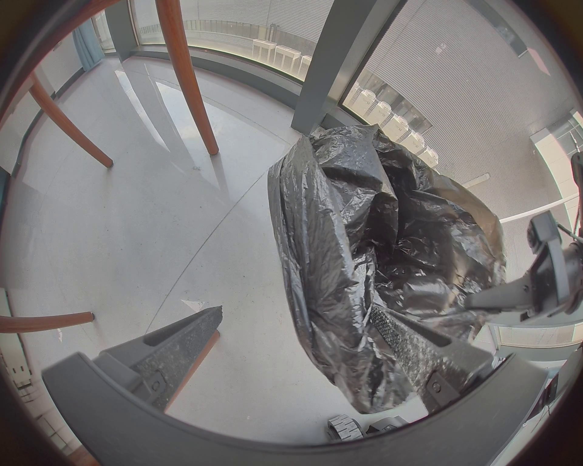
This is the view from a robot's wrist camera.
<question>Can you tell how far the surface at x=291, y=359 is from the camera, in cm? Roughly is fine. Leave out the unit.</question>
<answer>30</answer>
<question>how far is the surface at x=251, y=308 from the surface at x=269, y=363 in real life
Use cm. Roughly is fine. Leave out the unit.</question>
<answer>14</answer>
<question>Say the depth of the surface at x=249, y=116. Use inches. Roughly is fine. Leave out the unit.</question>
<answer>15</answer>
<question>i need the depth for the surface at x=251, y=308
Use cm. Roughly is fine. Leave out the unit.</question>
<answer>30</answer>
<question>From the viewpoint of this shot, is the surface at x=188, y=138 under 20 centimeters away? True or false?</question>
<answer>false</answer>
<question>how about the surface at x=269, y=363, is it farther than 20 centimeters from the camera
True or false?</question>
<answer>true</answer>
